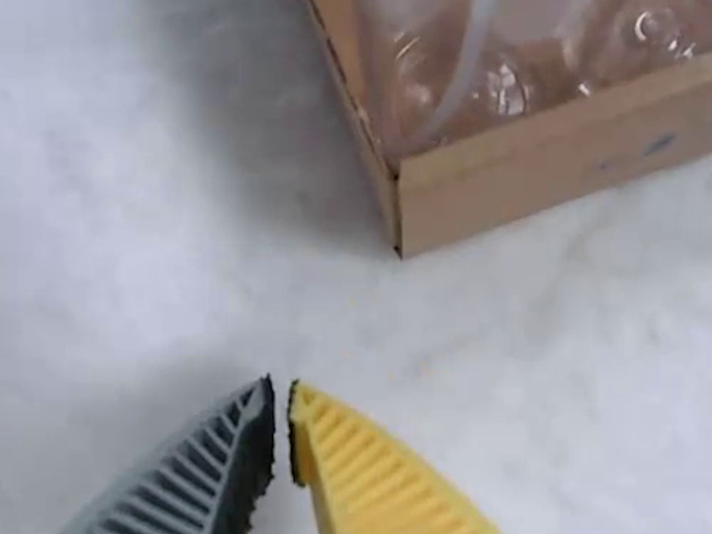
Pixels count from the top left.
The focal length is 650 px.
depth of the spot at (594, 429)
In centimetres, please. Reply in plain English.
From the viewpoint of this photo, the spot at (594, 429) is 17.0 centimetres away.

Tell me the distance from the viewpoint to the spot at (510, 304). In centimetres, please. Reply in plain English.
Looking through the camera, the spot at (510, 304) is about 17.9 centimetres away.

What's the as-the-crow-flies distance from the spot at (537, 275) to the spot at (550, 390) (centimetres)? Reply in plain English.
Taking depth into account, the spot at (537, 275) and the spot at (550, 390) are 3.1 centimetres apart.

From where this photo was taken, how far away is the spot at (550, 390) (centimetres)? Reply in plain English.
The distance from the camera to the spot at (550, 390) comes out to 17.3 centimetres.

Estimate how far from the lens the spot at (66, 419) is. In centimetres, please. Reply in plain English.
From the look of it, the spot at (66, 419) is 17.7 centimetres from the camera.

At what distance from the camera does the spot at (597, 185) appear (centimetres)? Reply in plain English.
The spot at (597, 185) has a depth from the camera of 18.2 centimetres.

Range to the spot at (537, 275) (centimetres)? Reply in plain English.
The estimated depth of the spot at (537, 275) from the camera is 18.0 centimetres.

